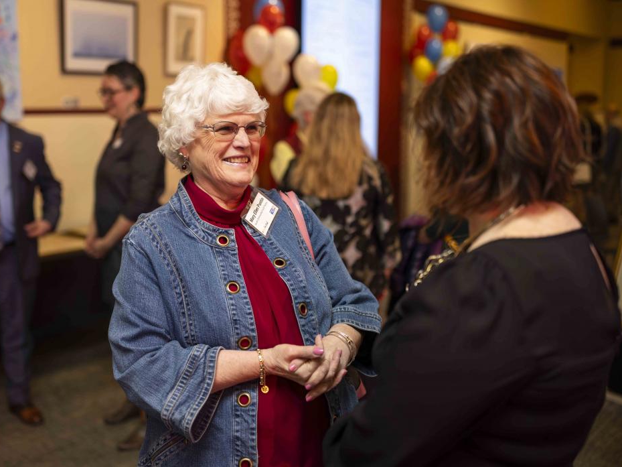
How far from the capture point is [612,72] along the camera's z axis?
1335 centimetres

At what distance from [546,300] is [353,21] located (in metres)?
5.99

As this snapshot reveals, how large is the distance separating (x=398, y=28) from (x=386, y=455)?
6769 mm

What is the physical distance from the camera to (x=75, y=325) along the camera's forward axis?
4.30 metres

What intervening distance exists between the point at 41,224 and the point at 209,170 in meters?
2.15

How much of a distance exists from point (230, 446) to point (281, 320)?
0.28 m

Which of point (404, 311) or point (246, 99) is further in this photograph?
point (246, 99)

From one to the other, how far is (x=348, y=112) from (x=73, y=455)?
201 centimetres

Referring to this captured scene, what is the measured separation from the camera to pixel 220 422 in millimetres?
1351

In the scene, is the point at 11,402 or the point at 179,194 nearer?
the point at 179,194

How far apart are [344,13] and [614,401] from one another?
4.33 m

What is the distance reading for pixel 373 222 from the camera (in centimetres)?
314

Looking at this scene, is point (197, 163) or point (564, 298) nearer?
point (564, 298)

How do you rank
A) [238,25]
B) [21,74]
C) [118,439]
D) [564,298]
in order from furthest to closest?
1. [238,25]
2. [21,74]
3. [118,439]
4. [564,298]

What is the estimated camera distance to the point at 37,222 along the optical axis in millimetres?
3313

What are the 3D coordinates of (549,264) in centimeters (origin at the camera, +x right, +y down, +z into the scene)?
(34, 4, 90)

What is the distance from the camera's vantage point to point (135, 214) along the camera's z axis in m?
3.15

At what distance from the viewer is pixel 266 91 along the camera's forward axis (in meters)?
5.41

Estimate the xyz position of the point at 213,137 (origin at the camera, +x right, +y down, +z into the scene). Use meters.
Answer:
(-0.22, -0.22, 1.47)

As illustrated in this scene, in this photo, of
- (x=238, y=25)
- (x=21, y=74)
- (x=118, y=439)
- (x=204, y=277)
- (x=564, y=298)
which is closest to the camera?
(x=564, y=298)

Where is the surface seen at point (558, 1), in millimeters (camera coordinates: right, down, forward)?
(4208, -3957, 10823)

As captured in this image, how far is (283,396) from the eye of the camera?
1.40 m

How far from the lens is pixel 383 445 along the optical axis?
0.96 metres
